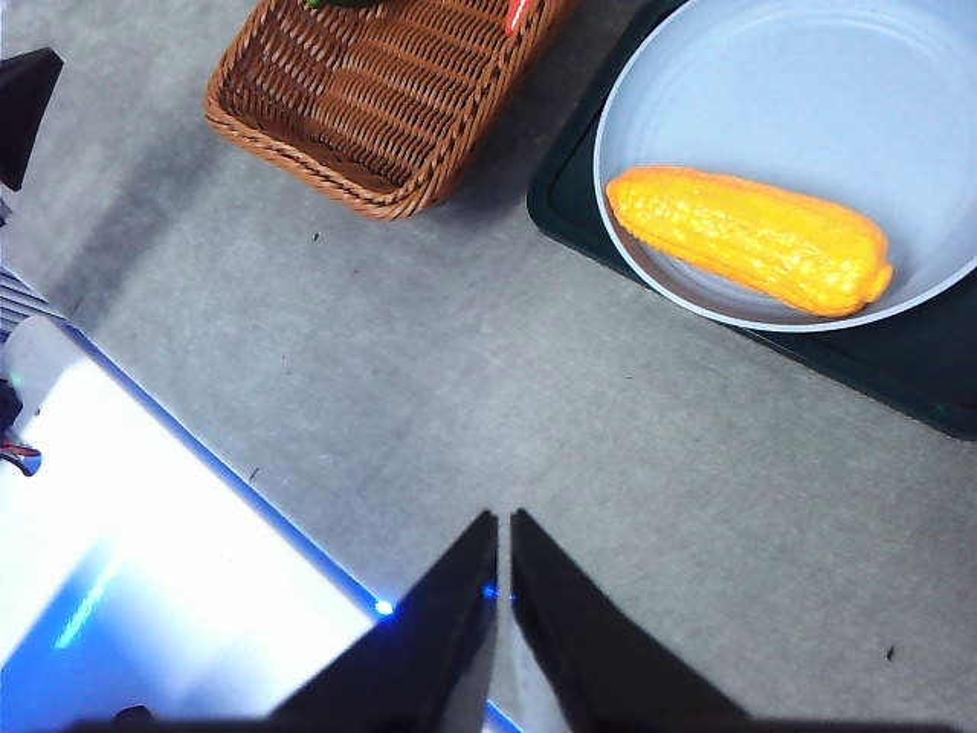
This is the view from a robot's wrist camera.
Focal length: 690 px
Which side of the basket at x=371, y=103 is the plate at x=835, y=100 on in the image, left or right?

right

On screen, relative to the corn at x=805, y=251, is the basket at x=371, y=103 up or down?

up

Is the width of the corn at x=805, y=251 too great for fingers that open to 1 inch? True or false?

true

